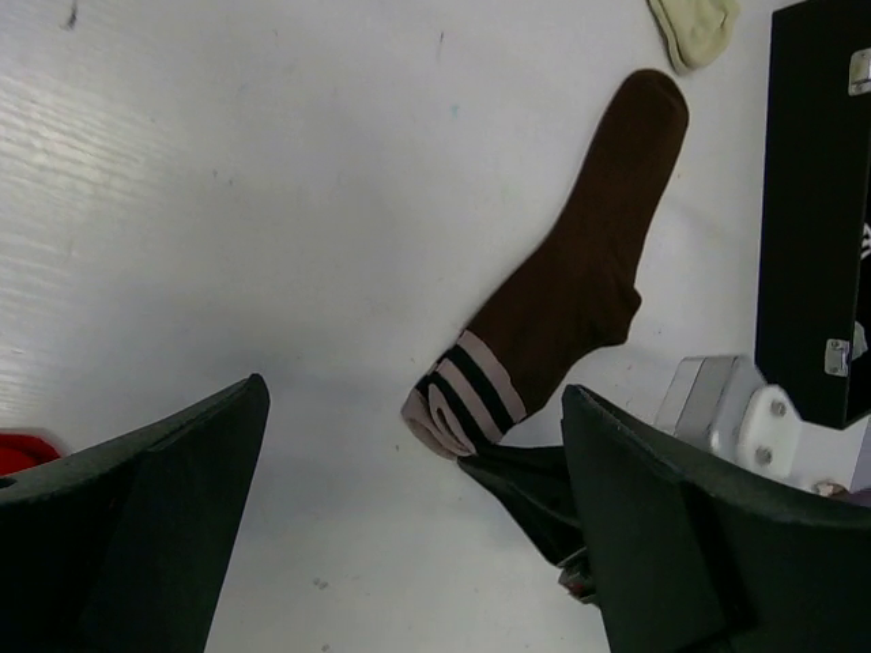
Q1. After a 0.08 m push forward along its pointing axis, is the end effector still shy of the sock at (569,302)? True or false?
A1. true

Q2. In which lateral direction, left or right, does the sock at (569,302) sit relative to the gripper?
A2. My answer: right.

